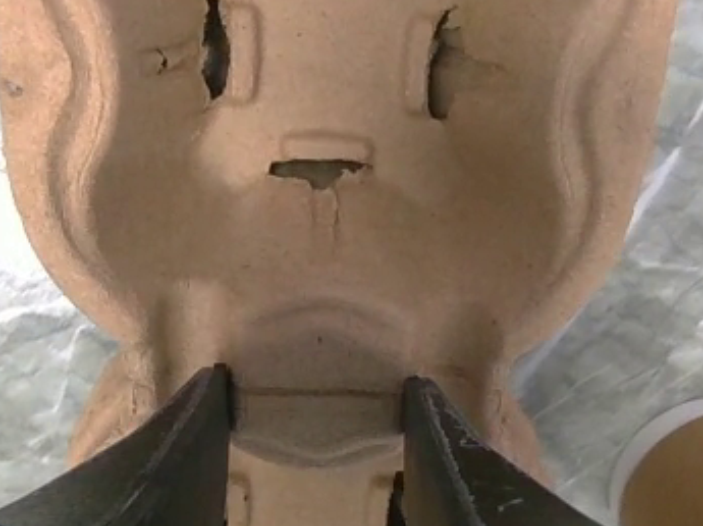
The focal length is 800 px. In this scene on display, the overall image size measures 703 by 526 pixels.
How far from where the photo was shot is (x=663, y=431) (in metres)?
0.24

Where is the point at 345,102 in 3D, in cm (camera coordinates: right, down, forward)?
(-0.1, -3.3, 16.7)

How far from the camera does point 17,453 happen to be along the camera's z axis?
22.8 centimetres

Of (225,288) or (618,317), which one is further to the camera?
(618,317)

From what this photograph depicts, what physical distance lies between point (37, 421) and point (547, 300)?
155 mm

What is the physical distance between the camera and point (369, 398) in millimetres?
148

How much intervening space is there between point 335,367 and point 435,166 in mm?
49

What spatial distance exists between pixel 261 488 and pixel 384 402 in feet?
0.18

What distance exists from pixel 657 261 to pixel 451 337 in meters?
0.11

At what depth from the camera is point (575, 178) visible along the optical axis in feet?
0.44

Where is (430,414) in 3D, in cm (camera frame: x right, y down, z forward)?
(1.2, 2.3, 11.8)

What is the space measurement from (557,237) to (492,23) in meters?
0.04

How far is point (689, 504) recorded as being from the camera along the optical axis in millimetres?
215

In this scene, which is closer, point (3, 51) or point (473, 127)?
point (3, 51)

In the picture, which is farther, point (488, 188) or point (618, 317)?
point (618, 317)

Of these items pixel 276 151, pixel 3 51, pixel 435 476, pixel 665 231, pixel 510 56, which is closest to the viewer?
pixel 435 476

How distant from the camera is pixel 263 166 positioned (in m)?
0.17

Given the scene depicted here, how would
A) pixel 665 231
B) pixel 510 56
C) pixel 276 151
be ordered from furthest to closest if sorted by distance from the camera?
pixel 665 231 > pixel 276 151 > pixel 510 56

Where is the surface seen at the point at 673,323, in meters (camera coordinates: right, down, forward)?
(0.098, 0.018, 0.241)

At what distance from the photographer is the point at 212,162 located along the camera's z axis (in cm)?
16.7

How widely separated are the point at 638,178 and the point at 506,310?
32mm

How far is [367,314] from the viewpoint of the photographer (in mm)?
144

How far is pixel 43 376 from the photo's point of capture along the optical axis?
0.725 feet
